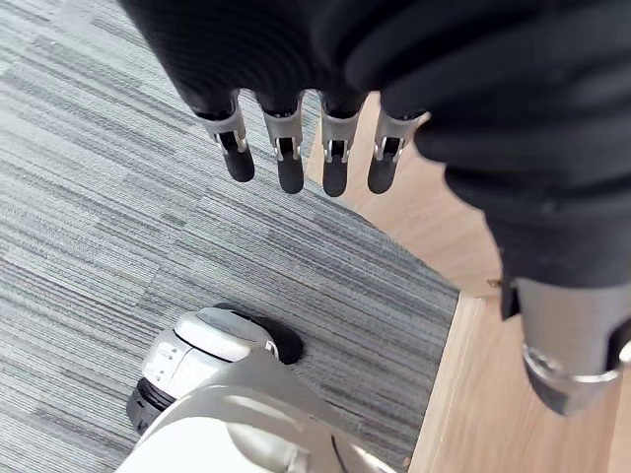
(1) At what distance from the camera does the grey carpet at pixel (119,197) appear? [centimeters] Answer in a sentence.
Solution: The grey carpet at pixel (119,197) lies at roughly 58.4 centimetres from the camera.
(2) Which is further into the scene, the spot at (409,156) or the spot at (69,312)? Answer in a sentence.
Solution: In this photo, of the spot at (409,156) and the spot at (69,312), the more distant one is the spot at (69,312).
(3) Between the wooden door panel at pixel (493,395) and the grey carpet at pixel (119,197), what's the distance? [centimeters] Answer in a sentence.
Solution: The grey carpet at pixel (119,197) lies at a distance from the wooden door panel at pixel (493,395) of about 82.0 centimetres.
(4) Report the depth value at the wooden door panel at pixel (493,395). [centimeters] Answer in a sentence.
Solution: From where the picture was taken, the wooden door panel at pixel (493,395) is about 57.8 centimetres away.
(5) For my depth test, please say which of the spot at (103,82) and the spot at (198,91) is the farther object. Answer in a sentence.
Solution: For the spot at (103,82) versus the spot at (198,91), the deeper object is the spot at (103,82).
